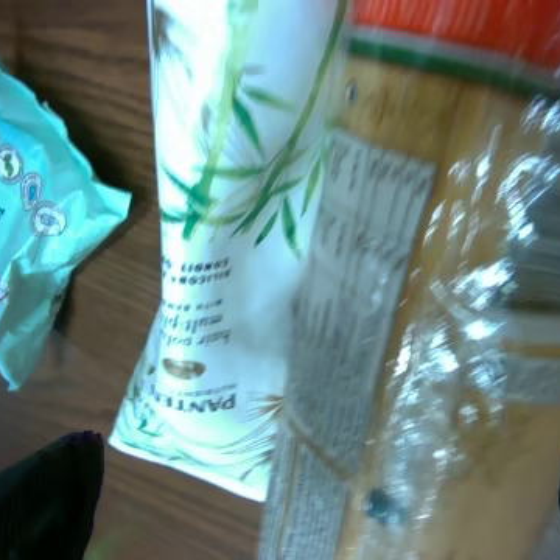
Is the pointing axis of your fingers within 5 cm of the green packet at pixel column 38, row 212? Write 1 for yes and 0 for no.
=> 0
